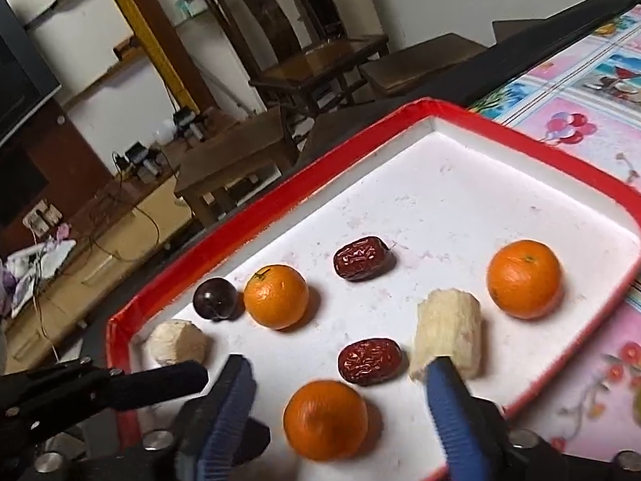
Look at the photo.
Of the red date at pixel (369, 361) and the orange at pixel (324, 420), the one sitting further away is the red date.
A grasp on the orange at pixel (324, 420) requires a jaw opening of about 0.04m.
